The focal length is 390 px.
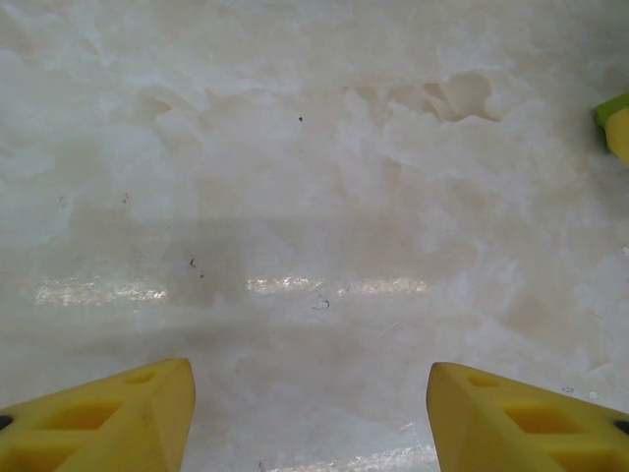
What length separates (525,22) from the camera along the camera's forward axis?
213mm

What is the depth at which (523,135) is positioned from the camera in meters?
0.20

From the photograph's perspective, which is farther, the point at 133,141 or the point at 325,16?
the point at 325,16

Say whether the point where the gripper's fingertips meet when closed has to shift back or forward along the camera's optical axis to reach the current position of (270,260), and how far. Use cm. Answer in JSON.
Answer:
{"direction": "forward", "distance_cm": 7.2}

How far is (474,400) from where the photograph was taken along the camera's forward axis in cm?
7.1

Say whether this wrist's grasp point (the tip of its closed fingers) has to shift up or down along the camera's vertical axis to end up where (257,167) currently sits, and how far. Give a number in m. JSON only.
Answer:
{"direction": "up", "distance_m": 0.065}

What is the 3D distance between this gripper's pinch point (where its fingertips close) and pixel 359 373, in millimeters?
82

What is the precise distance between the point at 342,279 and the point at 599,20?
0.22 metres

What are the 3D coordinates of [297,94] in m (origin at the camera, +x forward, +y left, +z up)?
(0.176, 0.005, 0.066)

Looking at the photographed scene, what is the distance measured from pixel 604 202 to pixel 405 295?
0.13m

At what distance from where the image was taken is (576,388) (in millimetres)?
196

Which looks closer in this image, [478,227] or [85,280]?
[85,280]

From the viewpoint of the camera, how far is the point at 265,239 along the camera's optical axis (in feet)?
0.54

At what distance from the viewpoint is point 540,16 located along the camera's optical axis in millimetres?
216

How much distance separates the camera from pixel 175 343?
0.15 meters

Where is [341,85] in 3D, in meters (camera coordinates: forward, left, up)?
(0.182, -0.016, 0.073)

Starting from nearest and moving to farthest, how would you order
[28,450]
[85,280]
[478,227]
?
[28,450] → [85,280] → [478,227]

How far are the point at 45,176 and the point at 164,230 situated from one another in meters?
0.05

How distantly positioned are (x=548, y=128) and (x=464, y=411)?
0.635 ft

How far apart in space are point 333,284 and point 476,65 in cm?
13.9

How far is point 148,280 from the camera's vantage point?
15.3cm

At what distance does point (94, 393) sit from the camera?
7.2 cm

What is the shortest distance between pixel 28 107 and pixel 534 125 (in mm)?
239

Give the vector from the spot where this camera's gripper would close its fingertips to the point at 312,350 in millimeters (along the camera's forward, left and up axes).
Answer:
(72, -1, -13)

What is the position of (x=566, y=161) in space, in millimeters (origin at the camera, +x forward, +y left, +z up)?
(210, -142, 42)

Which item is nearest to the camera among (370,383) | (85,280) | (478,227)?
(85,280)

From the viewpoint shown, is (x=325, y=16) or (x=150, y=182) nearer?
(x=150, y=182)
